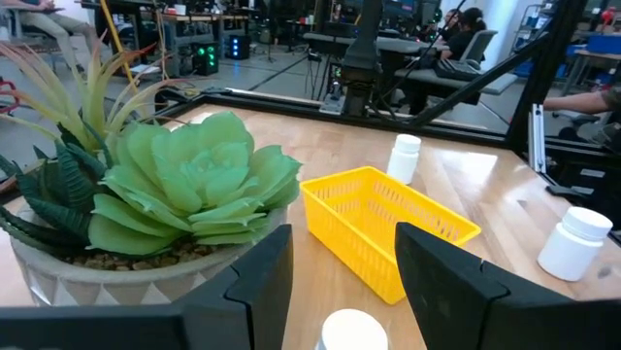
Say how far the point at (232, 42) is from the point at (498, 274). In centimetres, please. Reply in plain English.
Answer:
Measured in 3D, the distance from the point at (232, 42) to the point at (498, 274) is 500.9 centimetres.
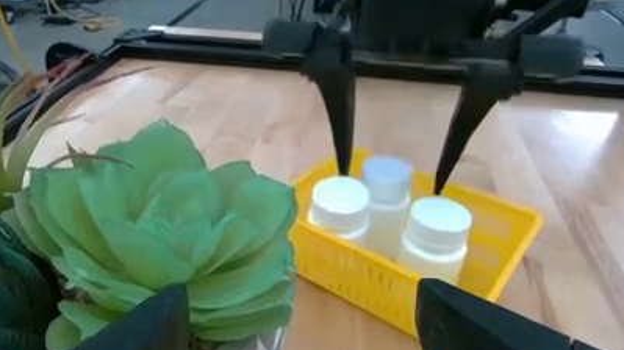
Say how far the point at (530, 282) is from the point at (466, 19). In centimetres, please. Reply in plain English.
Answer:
Measured in 3D, the distance from the point at (530, 282) to the point at (466, 19) is 22.1 centimetres.
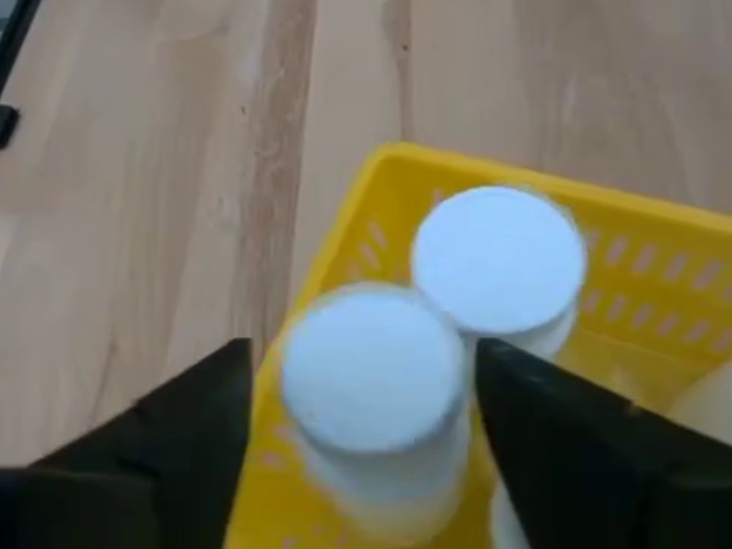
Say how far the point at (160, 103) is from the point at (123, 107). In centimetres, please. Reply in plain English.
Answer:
Measured in 3D, the distance from the point at (160, 103) to the point at (123, 107) is 1.9 centimetres.
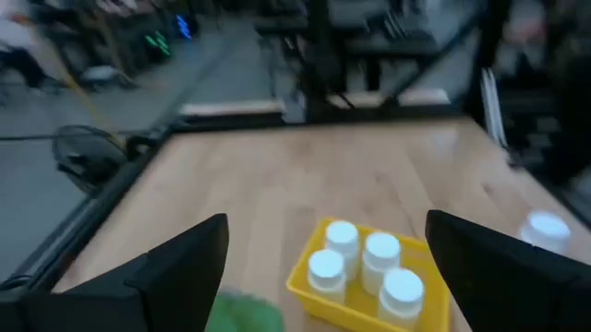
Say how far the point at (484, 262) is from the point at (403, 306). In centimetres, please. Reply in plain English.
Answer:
Measured in 3D, the distance from the point at (484, 262) to the point at (403, 306) is 21.4 centimetres.
